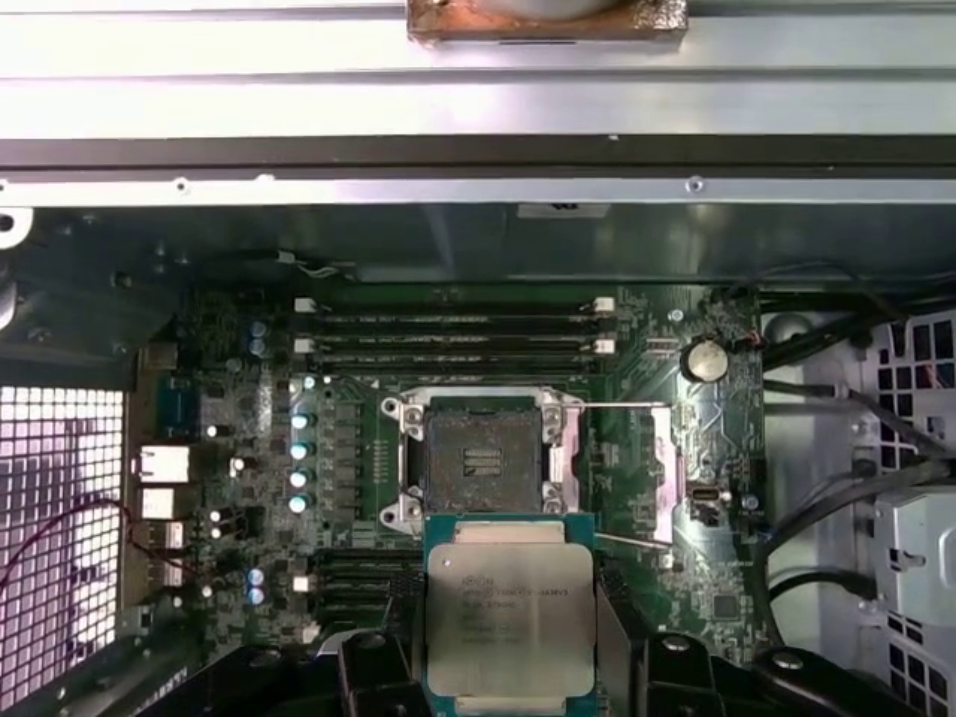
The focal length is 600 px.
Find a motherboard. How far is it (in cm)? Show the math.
Position in the image: (347, 411)
Endpoints: (193, 465), (764, 472)
Span in pixels = √((764 − 193)² + (472 − 465)²) = 571 px
Actual span ≈ 28.2 cm
Distance = focal length × actual span ÷ span in pixels = 600 × 28.2 ÷ 571 = 29.6 cm
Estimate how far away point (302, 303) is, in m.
0.29
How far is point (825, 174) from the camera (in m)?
0.16
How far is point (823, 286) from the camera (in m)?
0.31
